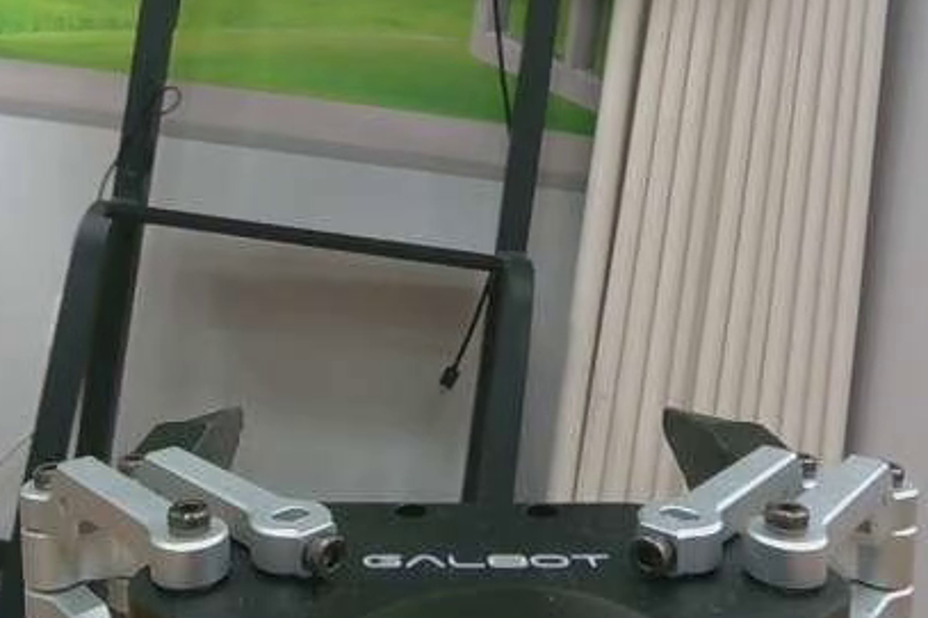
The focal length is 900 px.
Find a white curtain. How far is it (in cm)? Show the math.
Position in the image: (733, 78)
Opposite edges: (641, 69), (876, 99)
Apparent size = sqrt((876 - 641)^2 + (99 - 69)^2) = 237 px
Actual size ≈ 32.1 cm
Depth = focal length * actual size / apparent size = 900 * 32.1 / 237 = 121.9 cm
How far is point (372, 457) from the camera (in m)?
1.32
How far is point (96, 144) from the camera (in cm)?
133.0
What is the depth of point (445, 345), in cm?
131.8
